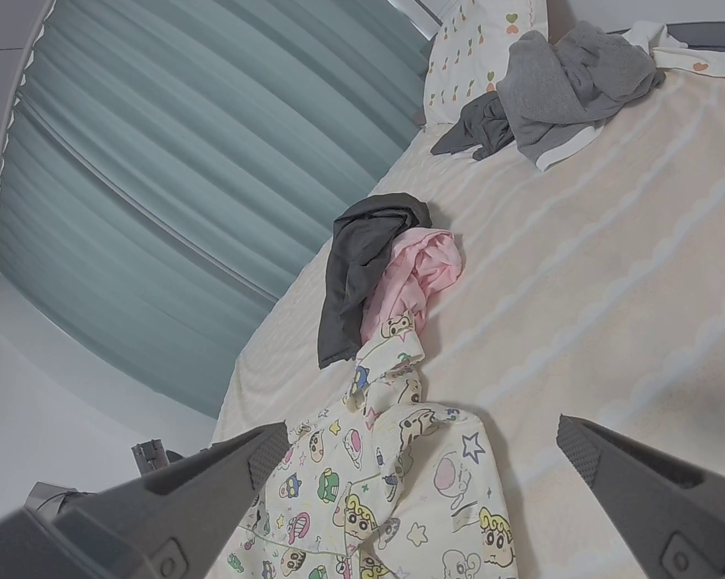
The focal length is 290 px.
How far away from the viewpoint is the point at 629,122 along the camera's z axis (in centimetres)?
23.6

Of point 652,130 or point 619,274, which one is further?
point 652,130

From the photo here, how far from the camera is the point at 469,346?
28.7cm

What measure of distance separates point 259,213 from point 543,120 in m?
1.502

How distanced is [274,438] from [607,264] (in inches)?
10.75

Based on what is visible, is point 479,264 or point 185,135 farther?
point 185,135

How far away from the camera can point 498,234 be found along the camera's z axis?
1.139ft

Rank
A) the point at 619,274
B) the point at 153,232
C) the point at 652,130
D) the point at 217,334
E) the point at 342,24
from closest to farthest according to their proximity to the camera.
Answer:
the point at 619,274 < the point at 652,130 < the point at 342,24 < the point at 153,232 < the point at 217,334

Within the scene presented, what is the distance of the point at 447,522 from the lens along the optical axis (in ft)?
0.632

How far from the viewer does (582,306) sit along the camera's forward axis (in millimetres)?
197

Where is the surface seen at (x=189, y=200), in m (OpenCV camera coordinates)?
(-0.996, -0.489, 1.497)

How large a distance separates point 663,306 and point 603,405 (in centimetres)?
8.6

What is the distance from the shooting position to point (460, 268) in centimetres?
37.2

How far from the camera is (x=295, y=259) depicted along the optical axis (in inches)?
67.34

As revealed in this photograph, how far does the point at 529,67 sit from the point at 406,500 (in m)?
0.567

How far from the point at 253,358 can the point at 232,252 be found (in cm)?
72.7

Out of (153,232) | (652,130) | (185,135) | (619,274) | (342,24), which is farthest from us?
(153,232)

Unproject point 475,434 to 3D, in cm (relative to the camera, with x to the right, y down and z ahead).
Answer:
(9.1, 12.3, 21.2)

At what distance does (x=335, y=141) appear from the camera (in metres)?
1.373

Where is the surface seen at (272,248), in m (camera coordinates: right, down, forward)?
(-0.533, -0.234, 1.669)

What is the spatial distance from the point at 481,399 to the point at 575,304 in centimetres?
12.2

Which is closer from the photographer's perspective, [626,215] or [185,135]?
[626,215]

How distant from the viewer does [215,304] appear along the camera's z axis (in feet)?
6.064
